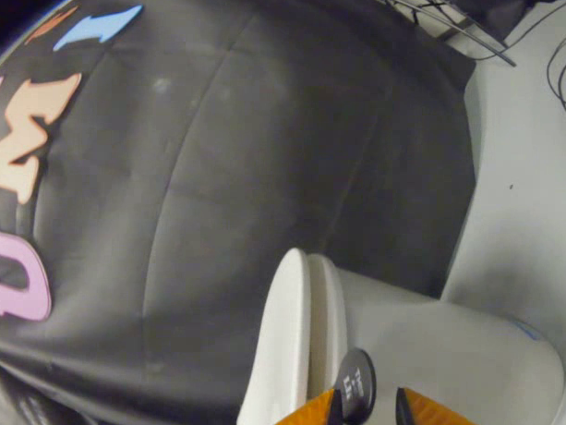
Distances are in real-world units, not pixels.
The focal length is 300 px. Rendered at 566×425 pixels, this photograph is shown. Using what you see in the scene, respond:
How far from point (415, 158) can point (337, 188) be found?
162mm

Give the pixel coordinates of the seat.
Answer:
(328,312)

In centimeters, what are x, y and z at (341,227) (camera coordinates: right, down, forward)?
(10.3, 3.1, 52.1)

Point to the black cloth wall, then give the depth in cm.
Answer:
(233, 183), 51.1 cm

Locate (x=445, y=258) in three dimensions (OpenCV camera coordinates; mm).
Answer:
(314, 97, 512)

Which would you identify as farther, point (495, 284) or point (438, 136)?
point (438, 136)

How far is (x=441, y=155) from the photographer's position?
506 mm

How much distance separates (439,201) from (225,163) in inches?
15.66

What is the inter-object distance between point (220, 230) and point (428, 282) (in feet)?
1.362

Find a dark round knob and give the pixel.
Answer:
(356,385)

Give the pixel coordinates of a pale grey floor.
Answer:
(557, 229)

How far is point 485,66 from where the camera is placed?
54.2 centimetres

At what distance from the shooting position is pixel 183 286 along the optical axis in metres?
0.540

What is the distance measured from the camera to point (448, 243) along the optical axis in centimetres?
50.8

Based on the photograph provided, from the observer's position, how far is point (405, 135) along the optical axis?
1.657 feet

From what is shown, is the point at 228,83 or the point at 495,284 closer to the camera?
the point at 495,284

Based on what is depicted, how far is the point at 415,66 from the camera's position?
512 mm

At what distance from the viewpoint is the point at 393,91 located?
1.642 feet

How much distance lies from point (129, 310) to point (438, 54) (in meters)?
0.938

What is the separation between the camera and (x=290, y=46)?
1.552 feet

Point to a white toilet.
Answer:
(465,367)
